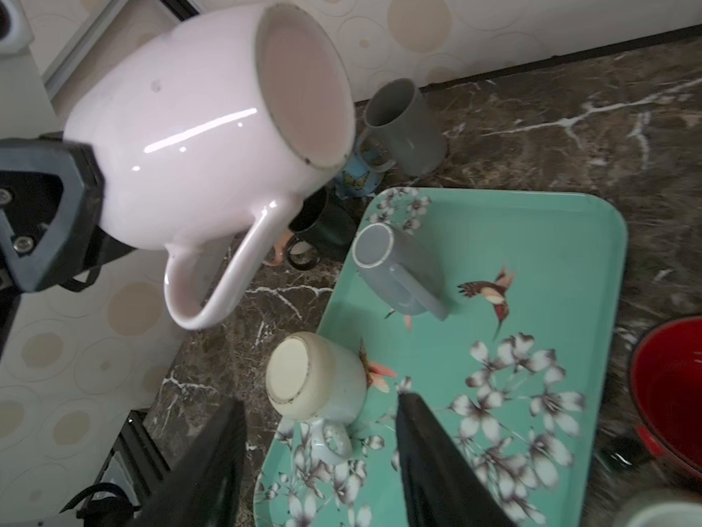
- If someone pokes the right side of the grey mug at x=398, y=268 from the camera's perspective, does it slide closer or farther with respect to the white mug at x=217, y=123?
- Closer
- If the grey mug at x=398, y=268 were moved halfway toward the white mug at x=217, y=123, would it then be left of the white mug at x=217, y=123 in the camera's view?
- No
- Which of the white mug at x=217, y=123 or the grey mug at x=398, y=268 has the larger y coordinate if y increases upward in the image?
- The white mug
